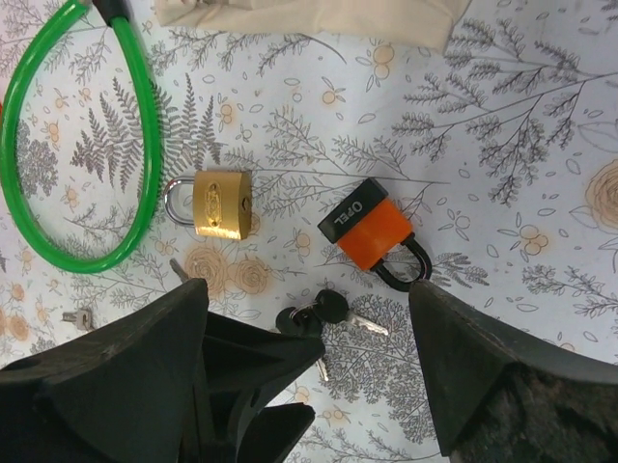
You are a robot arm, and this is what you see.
(1) From where this photo was taken, how far away is the surface at <612, 355> in metres? Roughly is fine. Answer in JSON.
Solution: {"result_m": 0.23}
(2) Quick one: how much further out is the surface at <109, 40> than the surface at <371, 167> in metres? Roughly is fine. Answer in JSON.
Solution: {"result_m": 0.07}
(3) What distance separates the surface at <484, 287> from the camera in metres? Roughly is fine. Answer in JSON.
Solution: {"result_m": 0.25}
(4) What is the range offset of the surface at <560, 240> behind the surface at <473, 418> in metres? Roughly is fine. Answer in JSON.
Solution: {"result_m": 0.14}
(5) Estimate how far from the lens the surface at <592, 336> is. Use metres. Roughly is fine. Answer in JSON.
Solution: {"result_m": 0.23}
